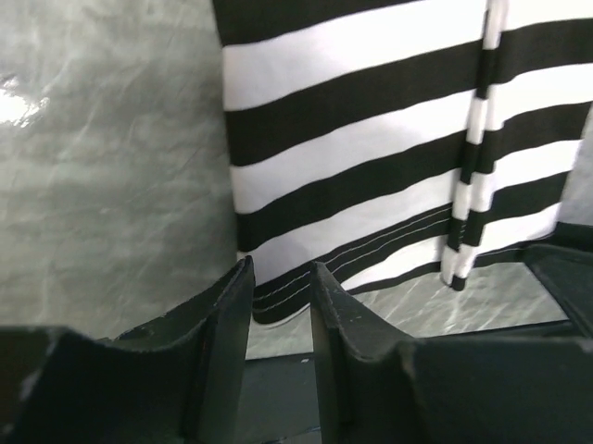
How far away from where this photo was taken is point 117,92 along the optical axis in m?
0.110

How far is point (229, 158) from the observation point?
13.4 cm

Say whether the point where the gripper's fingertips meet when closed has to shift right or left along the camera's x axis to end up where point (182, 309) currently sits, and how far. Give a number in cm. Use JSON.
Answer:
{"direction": "left", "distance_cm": 2.3}

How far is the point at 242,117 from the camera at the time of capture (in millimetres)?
123

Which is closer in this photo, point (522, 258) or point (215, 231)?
point (215, 231)

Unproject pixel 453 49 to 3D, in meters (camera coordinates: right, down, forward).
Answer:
(0.064, -0.070, 0.144)

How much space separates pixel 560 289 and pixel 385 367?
8.49 inches

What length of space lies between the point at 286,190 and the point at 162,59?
0.061m

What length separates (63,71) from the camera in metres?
0.102

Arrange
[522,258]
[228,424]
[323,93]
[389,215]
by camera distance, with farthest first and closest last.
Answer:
1. [522,258]
2. [389,215]
3. [323,93]
4. [228,424]

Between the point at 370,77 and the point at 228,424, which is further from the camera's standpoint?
the point at 370,77

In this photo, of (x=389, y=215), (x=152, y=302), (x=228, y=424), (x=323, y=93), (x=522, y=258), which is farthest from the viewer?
(x=522, y=258)

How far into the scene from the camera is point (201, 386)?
0.224 feet

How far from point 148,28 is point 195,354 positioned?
0.309ft

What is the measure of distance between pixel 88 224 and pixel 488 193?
0.566 feet

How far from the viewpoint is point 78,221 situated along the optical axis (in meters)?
0.123

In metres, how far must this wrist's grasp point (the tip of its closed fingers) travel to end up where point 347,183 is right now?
0.045

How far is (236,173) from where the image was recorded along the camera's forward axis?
5.22 inches

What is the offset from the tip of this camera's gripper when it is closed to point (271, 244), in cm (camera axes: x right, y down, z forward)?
(-0.4, -0.9, 0.3)

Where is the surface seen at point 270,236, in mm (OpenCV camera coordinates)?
(-10, 5, 150)

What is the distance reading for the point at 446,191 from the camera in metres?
0.182

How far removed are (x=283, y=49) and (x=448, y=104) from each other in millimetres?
82

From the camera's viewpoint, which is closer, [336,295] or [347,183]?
[336,295]

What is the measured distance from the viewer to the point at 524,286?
27.9cm

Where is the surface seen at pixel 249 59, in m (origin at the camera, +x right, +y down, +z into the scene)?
(-0.014, -0.052, 0.115)

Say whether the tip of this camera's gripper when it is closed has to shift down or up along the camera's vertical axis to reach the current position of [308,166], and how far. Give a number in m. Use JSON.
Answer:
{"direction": "up", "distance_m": 0.040}

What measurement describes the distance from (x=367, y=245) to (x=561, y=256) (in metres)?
0.112
